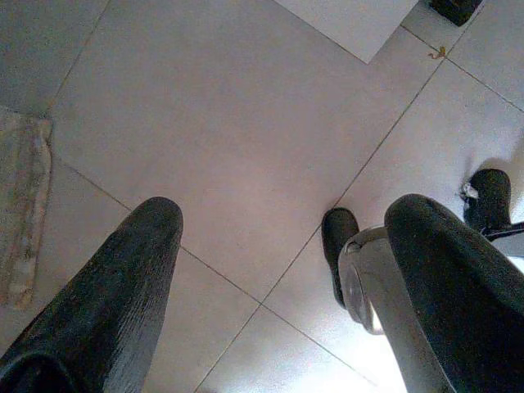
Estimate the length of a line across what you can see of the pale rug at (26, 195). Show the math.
True span ≈ 38.8 cm
Edges: (26, 115), (26, 307)
Span in the image = 307 - 115 = 192 px
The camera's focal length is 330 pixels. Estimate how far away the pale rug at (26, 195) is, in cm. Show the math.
Depth = focal length × true span / span in the image = 330 × 38.8 / 192 = 66.7 cm
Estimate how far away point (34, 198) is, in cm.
66.3
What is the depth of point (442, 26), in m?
0.569
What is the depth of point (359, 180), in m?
0.601
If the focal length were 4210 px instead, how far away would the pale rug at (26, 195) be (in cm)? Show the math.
Depth = focal length × true span / span in the image = 4210 × 38.8 / 192 = 850.8 cm
